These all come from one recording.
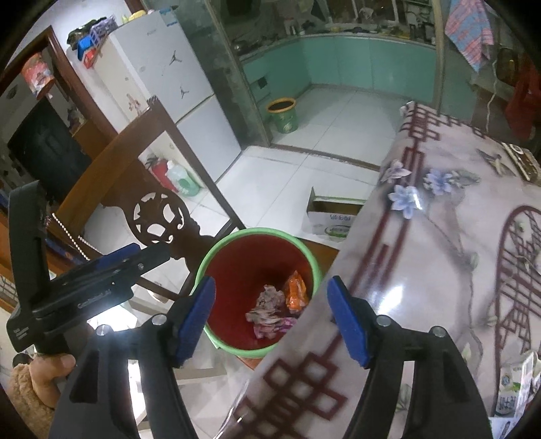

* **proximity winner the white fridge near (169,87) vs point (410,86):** white fridge near (169,87)
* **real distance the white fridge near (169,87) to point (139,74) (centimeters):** 23.9
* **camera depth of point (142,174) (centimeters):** 43.8
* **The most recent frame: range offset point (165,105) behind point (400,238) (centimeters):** 76.5
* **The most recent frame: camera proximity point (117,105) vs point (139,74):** point (139,74)
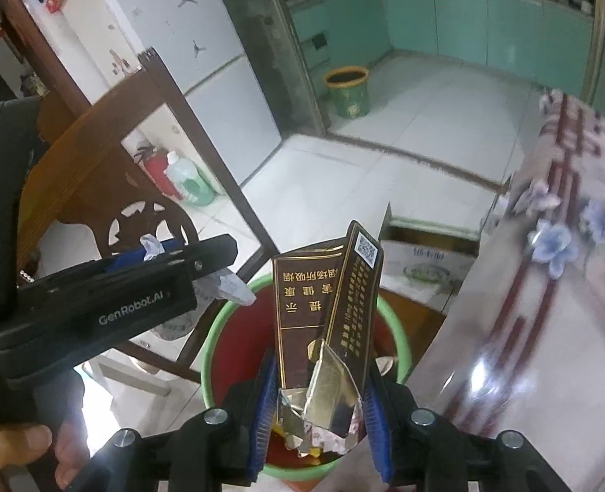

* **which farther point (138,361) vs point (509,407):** point (138,361)
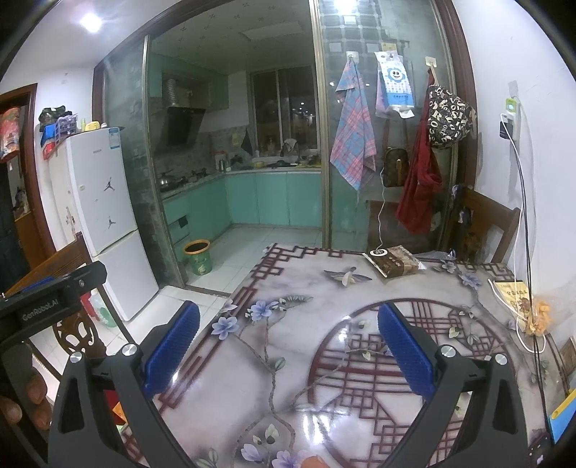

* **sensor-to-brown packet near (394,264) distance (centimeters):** 54.6
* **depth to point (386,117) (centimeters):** 83.3
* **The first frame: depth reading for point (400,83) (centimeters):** 153.9
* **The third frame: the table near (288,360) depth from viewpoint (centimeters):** 35.4
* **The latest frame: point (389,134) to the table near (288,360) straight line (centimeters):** 99.5
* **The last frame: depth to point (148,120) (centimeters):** 118.1
